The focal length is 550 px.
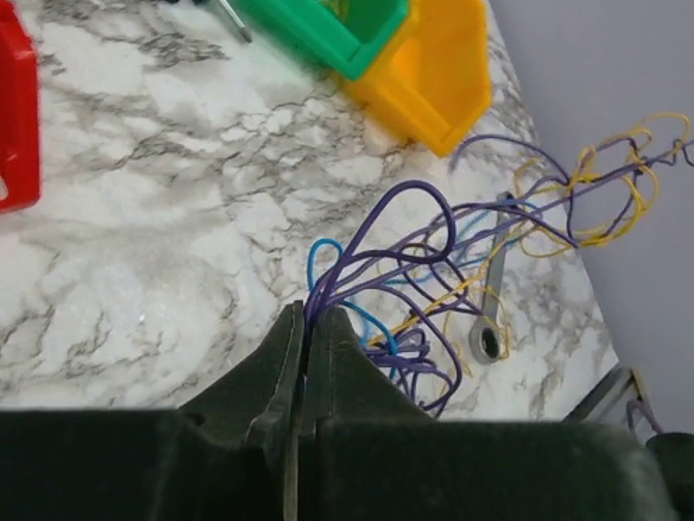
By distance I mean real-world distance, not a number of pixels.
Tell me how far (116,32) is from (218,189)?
109 mm

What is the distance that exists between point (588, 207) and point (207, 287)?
25.48 inches

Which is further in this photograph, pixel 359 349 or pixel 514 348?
pixel 514 348

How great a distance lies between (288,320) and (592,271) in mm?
770

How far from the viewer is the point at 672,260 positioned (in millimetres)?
735

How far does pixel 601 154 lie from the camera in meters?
0.770

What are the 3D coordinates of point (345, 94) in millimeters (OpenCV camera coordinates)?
(-1, -144, 472)

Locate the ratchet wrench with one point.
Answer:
(490, 294)

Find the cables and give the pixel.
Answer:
(447, 257)

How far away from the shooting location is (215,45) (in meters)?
0.374

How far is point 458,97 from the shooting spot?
0.515 metres

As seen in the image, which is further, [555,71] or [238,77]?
[555,71]

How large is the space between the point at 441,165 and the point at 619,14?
398mm

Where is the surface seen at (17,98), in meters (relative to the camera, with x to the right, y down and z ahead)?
(-0.123, -0.061, 0.200)

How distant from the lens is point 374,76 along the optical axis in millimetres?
439

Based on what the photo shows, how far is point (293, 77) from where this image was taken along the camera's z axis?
42.7cm

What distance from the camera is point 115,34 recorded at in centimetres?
31.7

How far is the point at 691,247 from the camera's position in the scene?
0.718 m

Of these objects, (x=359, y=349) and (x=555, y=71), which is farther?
(x=555, y=71)
